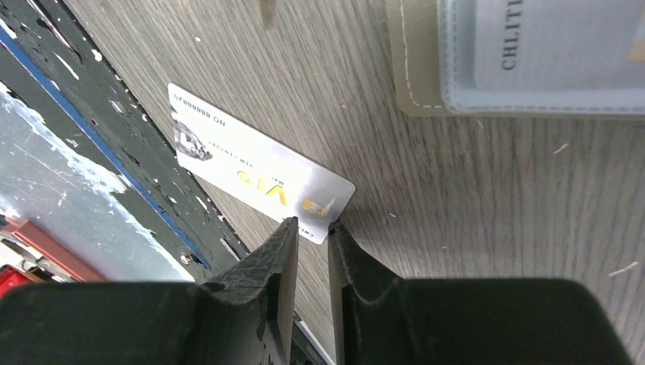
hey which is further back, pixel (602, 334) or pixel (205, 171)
Pixel (205, 171)
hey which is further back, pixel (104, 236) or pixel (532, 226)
Pixel (104, 236)
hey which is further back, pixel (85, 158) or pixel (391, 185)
Pixel (85, 158)
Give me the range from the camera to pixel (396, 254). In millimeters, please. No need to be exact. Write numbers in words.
One hundred forty-three millimetres
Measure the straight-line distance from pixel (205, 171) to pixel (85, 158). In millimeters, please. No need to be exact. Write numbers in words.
One hundred nine millimetres
